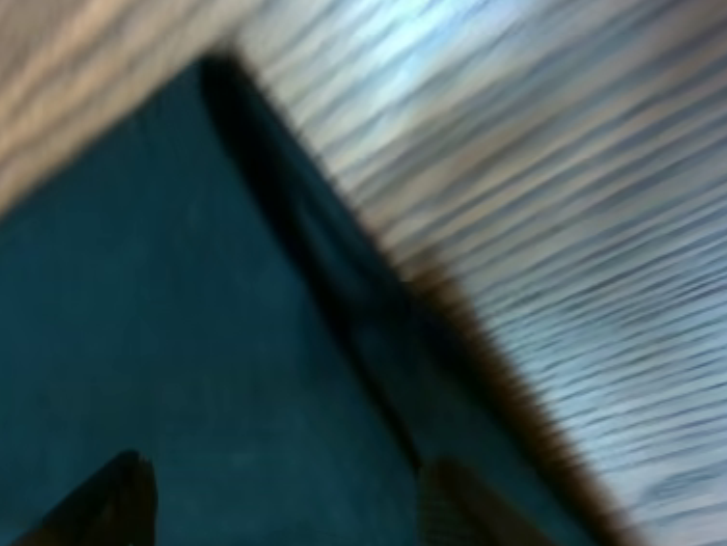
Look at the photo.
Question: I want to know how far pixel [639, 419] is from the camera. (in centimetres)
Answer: The distance between the lens and pixel [639, 419] is 14.4 centimetres.

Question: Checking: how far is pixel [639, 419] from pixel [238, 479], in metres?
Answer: Going straight from pixel [639, 419] to pixel [238, 479] covers 0.111 metres.

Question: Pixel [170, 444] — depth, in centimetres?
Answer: The distance between the lens and pixel [170, 444] is 19.0 centimetres.

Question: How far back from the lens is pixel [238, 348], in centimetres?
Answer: Pixel [238, 348] sits 16.7 centimetres from the camera.

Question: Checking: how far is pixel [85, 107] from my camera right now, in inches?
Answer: Looking through the camera, pixel [85, 107] is about 5.8 inches away.

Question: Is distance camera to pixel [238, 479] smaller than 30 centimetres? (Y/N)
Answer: Y.

